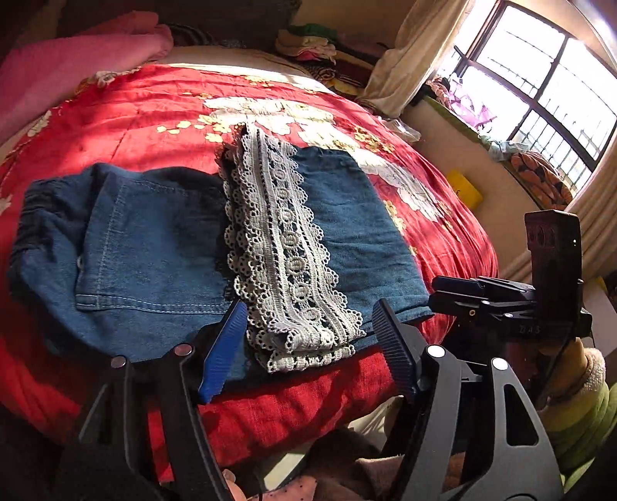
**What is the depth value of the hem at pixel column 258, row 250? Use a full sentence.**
Measured from the camera, the hem at pixel column 258, row 250 is 159 millimetres away.

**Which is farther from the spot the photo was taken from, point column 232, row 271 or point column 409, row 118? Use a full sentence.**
Of point column 232, row 271 and point column 409, row 118, the more remote from the camera is point column 409, row 118.

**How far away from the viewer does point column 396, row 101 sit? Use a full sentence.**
The distance between the lens and point column 396, row 101 is 1488 millimetres.

